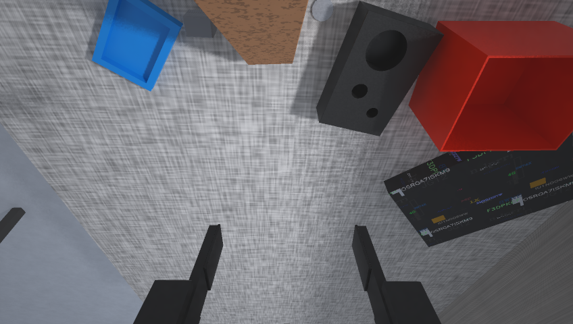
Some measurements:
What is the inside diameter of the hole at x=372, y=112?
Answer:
About 1.4 cm.
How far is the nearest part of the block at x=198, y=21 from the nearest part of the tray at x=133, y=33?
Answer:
About 0.9 cm.
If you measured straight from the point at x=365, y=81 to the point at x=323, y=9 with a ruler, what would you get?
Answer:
About 8.8 cm.
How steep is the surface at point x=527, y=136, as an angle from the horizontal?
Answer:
About 90°.
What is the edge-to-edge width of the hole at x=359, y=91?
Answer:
About 1.9 cm.
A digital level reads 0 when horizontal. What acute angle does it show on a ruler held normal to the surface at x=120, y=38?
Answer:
About 90°.
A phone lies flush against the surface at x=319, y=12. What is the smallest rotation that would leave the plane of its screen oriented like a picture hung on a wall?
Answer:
About 90°.
